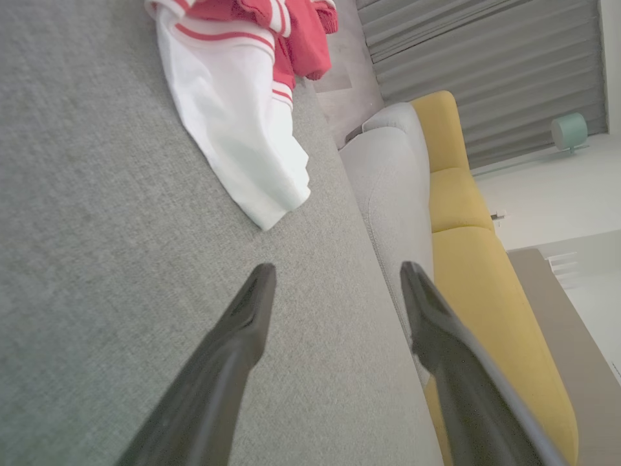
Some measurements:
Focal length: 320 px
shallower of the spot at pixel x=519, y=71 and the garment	The garment
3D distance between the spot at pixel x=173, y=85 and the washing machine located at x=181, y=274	No washing machine in view
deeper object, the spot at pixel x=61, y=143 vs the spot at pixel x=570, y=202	The spot at pixel x=570, y=202
